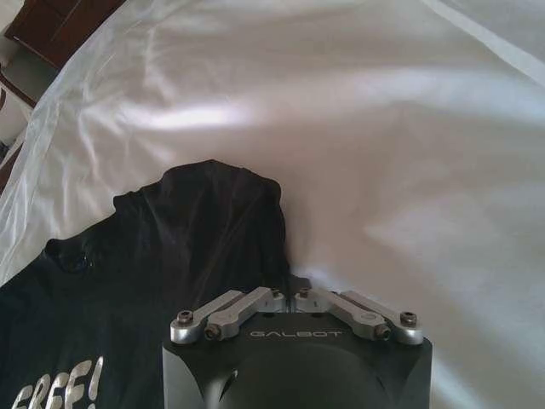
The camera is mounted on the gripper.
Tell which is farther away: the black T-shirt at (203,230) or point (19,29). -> point (19,29)
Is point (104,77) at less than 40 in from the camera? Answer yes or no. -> Yes.
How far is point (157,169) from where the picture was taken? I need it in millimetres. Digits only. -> 410
